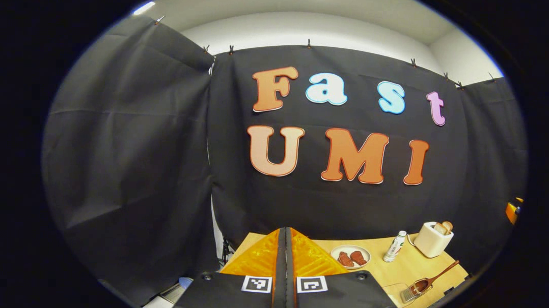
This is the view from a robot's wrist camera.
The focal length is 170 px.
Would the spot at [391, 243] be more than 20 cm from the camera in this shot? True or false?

True.

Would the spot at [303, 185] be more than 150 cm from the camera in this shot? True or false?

False.

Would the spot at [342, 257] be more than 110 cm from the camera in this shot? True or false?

False.

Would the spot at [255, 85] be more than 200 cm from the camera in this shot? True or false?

False.

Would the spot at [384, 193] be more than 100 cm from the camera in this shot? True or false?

False.

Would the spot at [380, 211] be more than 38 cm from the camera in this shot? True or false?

True.

